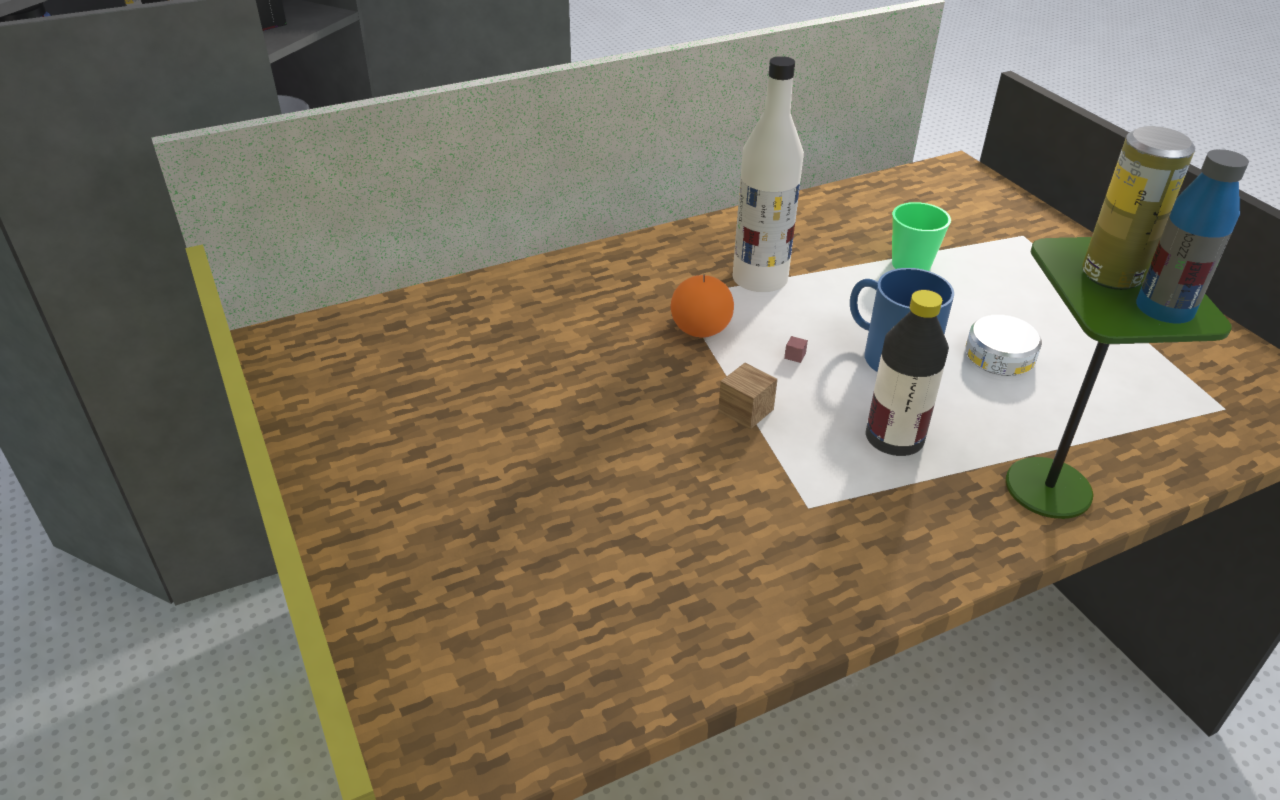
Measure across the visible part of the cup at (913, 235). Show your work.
Real size ≈ 6.6 cm
Endpoints: (892, 234), (943, 237)
Apparent size = √((943 - 892)² + (237 - 234)²) = 51 px
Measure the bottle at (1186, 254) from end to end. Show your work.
Real size ≈ 14.5 cm
Endpoints: (1159, 319), (1231, 151)
Apparent size = √((1231 - 1159)² + (319 - 151)²) = 183 px
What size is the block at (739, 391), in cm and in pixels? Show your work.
Real size ≈ 7.0 cm
Endpoints: (720, 382), (773, 408)
Apparent size = √((773 - 720)² + (408 - 382)²) = 59 px
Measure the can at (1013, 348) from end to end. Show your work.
Real size ≈ 8.1 cm
Endpoints: (969, 334), (1037, 356)
Apparent size = √((1037 - 969)² + (356 - 334)²) = 71 px
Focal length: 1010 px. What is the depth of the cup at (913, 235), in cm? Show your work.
Depth = focal length × real size / apparent size = 1010 × 6.6 / 51 = 130.7 cm
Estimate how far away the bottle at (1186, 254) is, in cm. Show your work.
Depth = focal length × real size / apparent size = 1010 × 14.5 / 183 = 80.0 cm
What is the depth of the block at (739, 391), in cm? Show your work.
Depth = focal length × real size / apparent size = 1010 × 7.0 / 59 = 119.8 cm
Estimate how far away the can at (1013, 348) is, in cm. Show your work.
Depth = focal length × real size / apparent size = 1010 × 8.1 / 71 = 115.2 cm
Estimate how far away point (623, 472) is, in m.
1.092
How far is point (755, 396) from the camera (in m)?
1.120
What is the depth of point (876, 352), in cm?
121.7
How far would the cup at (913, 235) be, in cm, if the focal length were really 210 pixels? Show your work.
Depth = focal length × real size / apparent size = 210 × 6.6 / 51 = 27.2 cm
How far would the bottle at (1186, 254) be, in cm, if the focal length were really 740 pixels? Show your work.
Depth = focal length × real size / apparent size = 740 × 14.5 / 183 = 58.6 cm
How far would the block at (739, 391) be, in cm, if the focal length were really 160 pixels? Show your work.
Depth = focal length × real size / apparent size = 160 × 7.0 / 59 = 19.0 cm
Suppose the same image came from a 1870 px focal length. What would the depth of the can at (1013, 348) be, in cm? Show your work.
Depth = focal length × real size / apparent size = 1870 × 8.1 / 71 = 213.3 cm
